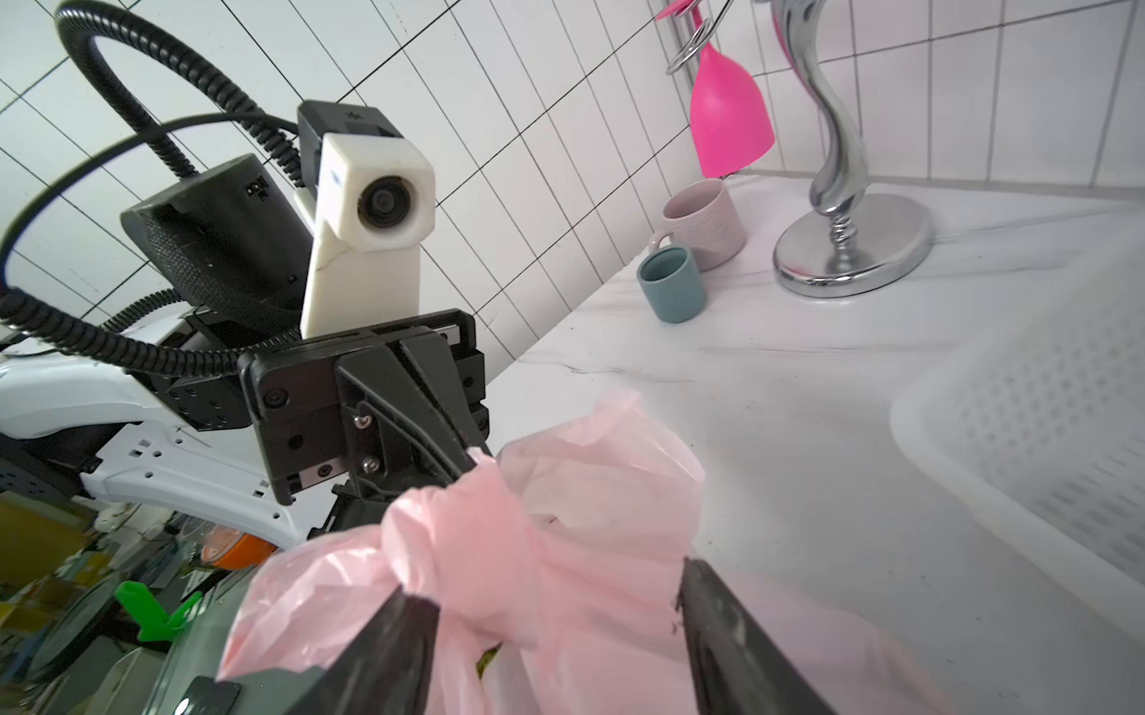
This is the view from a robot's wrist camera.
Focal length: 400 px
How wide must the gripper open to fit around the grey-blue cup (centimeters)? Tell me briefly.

It's about 7.1cm across.

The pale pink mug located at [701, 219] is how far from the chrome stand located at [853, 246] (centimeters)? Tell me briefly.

That's roughly 17.5cm.

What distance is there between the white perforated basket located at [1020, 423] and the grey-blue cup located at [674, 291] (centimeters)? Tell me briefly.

32.0cm or so.

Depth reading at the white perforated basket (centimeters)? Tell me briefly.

Its depth is about 24.6cm.

